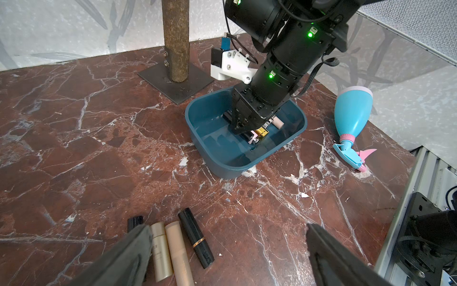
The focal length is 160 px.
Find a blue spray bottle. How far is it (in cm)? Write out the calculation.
Location: (354, 99)
Opposite edges: (350, 86), (356, 168)
Apparent span = √((356 − 350)² + (168 − 86)²) = 82 px
Actual span ≈ 21.2 cm
Distance from the camera = focal length × actual span / apparent span = 160 × 21.2 / 82 = 41.4 cm
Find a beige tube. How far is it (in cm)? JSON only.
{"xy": [180, 260], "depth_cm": 21.2}
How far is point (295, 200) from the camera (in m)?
0.31
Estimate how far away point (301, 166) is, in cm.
36.1
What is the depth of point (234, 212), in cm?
27.7
